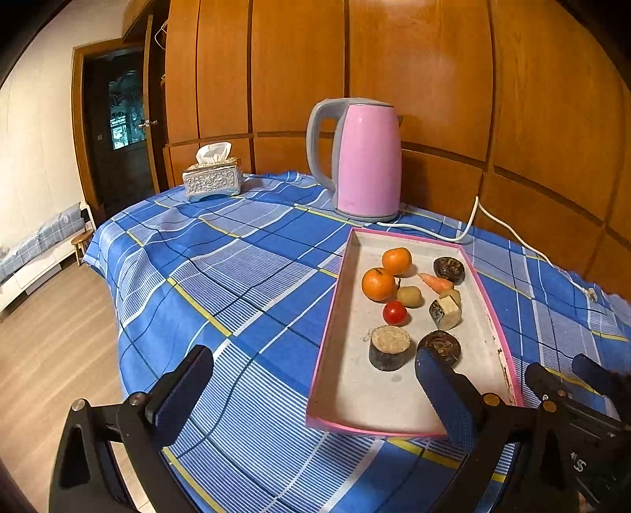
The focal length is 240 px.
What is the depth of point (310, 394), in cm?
15.7
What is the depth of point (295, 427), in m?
0.172
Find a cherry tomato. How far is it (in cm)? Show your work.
Location: (395, 314)
Edges: (385, 304), (403, 322)
Size in the image = √((403 - 385)² + (322 - 304)²) = 25 px
Actual size ≈ 2.6 cm
Depth = focal length × actual size / size in the image = 240 × 2.6 / 25 = 25.0 cm
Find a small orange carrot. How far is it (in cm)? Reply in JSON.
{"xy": [439, 285], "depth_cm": 28.5}
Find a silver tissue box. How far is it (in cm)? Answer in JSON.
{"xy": [204, 180], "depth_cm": 60.6}
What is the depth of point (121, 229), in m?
0.508
